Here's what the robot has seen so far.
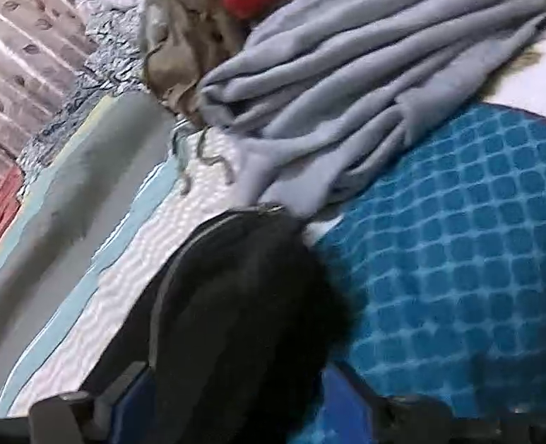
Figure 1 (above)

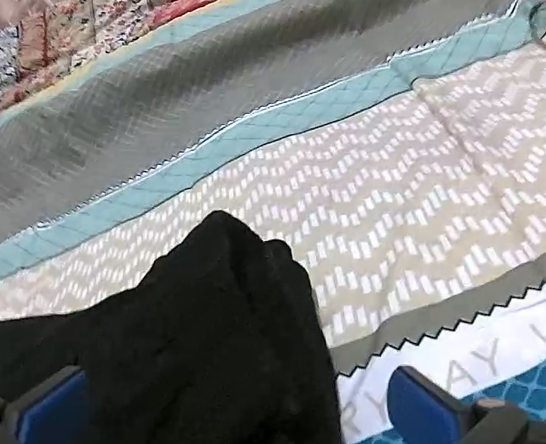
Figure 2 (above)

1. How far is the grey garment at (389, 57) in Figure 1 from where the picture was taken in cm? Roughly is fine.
Approximately 23 centimetres
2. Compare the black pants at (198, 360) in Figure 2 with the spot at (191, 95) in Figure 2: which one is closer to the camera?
The black pants at (198, 360) in Figure 2
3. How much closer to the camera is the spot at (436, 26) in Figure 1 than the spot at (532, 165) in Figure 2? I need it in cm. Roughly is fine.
8 centimetres
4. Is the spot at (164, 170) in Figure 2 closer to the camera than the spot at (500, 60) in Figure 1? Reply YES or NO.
NO
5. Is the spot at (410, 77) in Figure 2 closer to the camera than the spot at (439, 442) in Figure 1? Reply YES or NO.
NO
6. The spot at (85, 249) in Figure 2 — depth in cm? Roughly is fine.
Approximately 51 centimetres
